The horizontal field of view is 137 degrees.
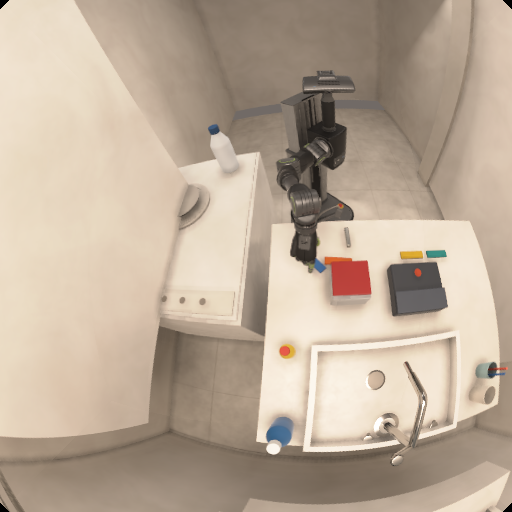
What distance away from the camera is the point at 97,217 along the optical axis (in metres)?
0.513

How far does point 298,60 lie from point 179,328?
3.736 meters

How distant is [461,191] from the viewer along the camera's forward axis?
1113mm

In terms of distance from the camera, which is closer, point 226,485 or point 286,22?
point 226,485

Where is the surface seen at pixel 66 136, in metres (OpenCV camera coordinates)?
(-0.522, -0.329, 0.357)

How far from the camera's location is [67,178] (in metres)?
0.392

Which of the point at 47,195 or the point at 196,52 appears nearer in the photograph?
the point at 47,195

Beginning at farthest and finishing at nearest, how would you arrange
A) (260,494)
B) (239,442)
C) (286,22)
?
(286,22), (239,442), (260,494)

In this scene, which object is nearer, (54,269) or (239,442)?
(54,269)

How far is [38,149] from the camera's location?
11.12 inches

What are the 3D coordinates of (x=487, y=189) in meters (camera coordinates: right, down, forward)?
(1.597, -0.459, 0.795)

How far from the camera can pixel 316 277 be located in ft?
2.326

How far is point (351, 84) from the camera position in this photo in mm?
599

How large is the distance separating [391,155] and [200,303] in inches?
100.31

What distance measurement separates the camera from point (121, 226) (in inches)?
24.16

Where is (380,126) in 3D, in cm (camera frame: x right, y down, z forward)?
(173.2, -180.1, 224.5)

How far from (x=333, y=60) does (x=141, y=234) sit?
3601mm

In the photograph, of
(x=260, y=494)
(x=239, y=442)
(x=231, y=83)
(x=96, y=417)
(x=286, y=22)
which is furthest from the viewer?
(x=231, y=83)

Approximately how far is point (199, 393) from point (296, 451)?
849 mm

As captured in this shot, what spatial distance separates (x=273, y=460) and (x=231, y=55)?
4653 mm

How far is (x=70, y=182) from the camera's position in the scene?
404 mm

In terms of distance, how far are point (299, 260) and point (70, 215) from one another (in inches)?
26.60

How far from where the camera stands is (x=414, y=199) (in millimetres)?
1656
